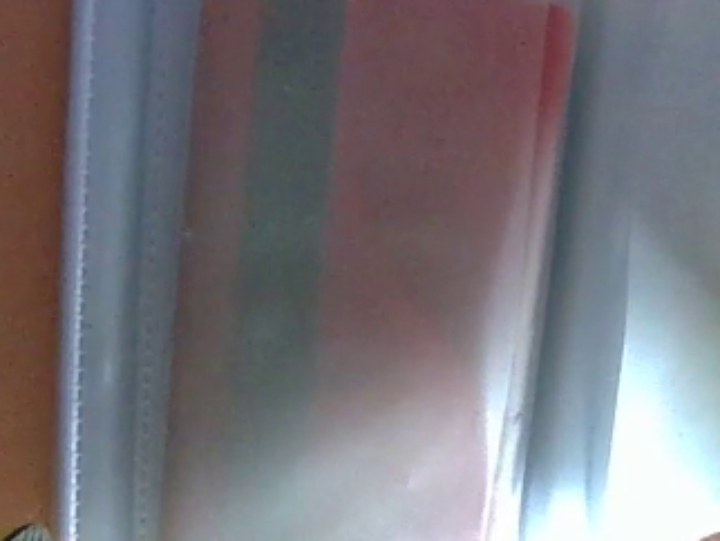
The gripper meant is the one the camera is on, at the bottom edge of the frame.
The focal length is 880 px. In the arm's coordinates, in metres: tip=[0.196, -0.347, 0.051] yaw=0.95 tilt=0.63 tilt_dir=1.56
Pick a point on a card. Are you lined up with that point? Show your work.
Card: pixel (352, 293)
Where the gripper would land if it went straight down: (327, 437)
Gap right in the picture ≈ 0.003 m
Gap up in the picture ≈ 0.020 m
Picture right, in the arm's axes = (cos(yaw), sin(yaw)) = (cos(0.95), sin(0.95)) = (0.582, 0.813)
Picture up, in the arm's axes = (-sin(yaw), cos(yaw)) = (-0.813, 0.582)
Move = gap right × picture right + gap up × picture up = 0.003 × (0.582, 0.813) + 0.020 × (-0.813, 0.582) = (-0.015, 0.014) m
Goal = tip + move = (0.196, -0.347) + (-0.015, 0.014) = (0.181, -0.333) m
Length of the move = √((-0.015)² + 0.014²) = 0.021 m
Lined up (within 0.02 m)? 0.021 ≥ 0.02, so no
